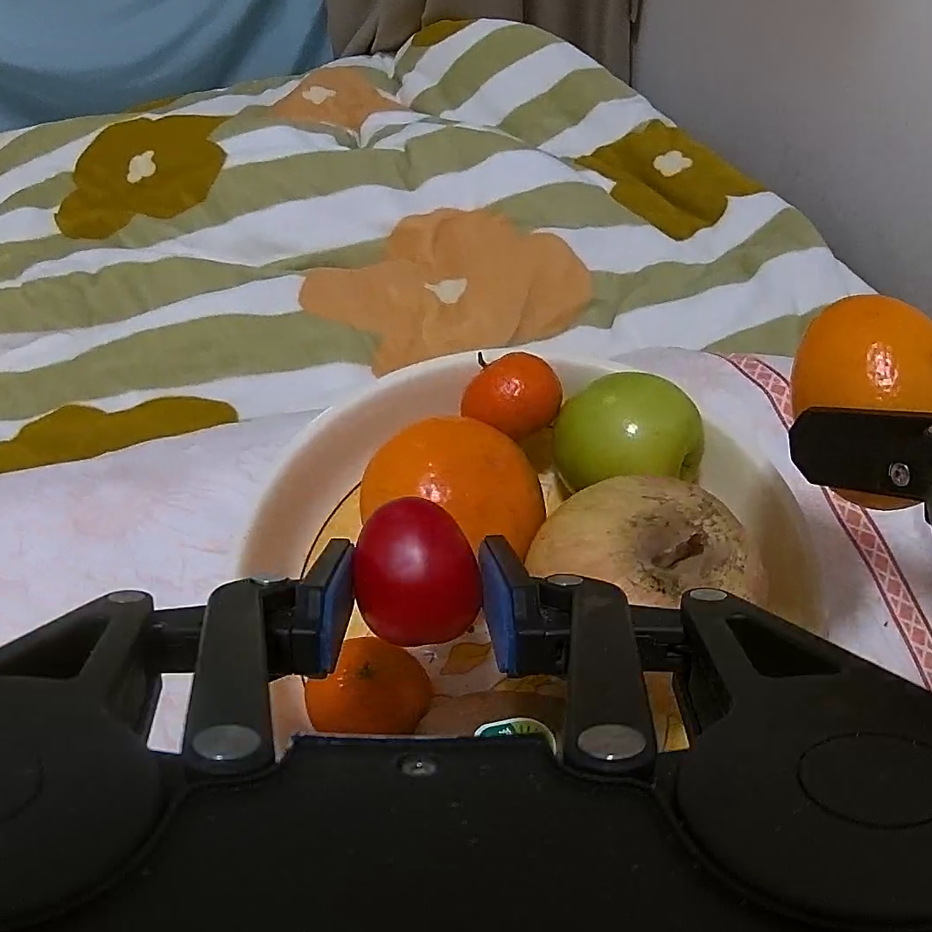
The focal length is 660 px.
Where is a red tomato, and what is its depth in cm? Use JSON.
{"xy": [417, 586], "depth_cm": 13.6}
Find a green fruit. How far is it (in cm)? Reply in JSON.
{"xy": [631, 424], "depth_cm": 21.2}
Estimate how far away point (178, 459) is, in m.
0.286
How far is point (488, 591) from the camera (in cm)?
13.5
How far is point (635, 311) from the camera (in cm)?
59.7
